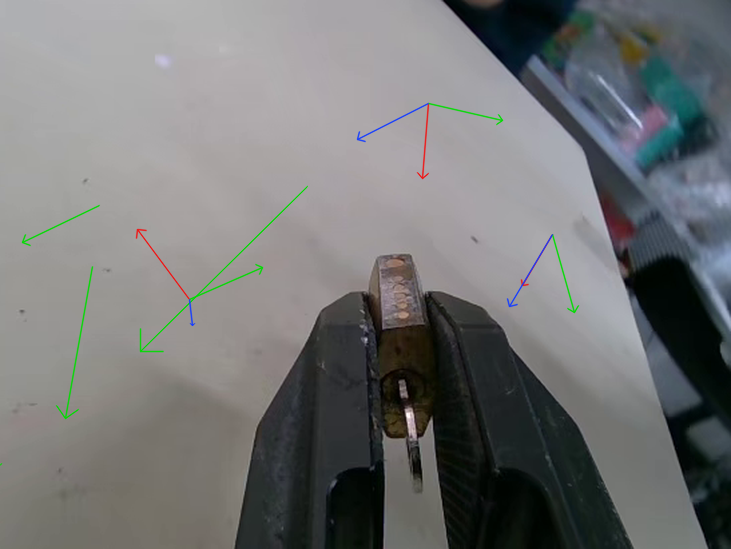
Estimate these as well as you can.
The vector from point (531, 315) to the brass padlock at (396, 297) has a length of 6.5 in.
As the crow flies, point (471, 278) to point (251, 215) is 4.3 in.
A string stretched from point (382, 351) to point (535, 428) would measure 1.2 in.
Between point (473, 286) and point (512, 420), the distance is 6.3 in.
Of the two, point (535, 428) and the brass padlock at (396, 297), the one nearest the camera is point (535, 428).
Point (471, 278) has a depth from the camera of 8.9 in.
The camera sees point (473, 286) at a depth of 8.8 in.
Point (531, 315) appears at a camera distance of 9.6 in.
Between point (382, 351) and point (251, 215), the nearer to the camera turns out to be point (382, 351).
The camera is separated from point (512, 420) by 2.6 in.
